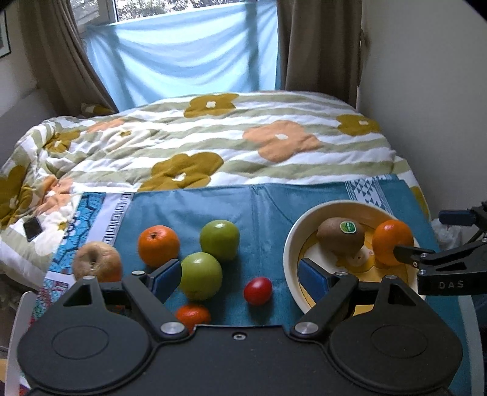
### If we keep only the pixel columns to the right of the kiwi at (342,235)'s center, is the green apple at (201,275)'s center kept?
no

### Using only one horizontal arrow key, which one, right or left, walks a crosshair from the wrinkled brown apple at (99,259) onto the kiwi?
right

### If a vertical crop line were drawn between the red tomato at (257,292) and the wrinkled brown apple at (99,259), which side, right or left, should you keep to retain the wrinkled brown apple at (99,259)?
left

